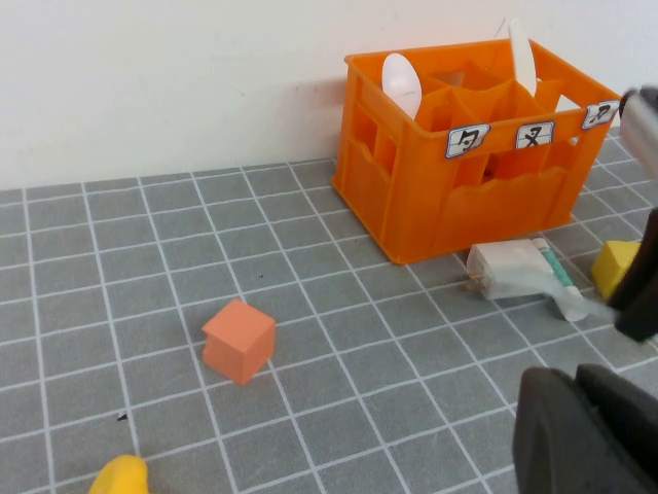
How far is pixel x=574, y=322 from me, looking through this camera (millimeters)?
Approximately 504 mm.

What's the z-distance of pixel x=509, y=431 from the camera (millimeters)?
Approximately 420 mm.

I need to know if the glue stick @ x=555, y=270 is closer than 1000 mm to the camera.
Yes.

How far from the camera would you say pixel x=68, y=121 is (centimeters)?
Approximately 54.1 cm.

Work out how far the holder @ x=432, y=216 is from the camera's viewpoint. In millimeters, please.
Approximately 503 mm.

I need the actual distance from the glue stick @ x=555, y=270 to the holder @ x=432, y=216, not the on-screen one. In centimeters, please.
Approximately 11.5 cm.

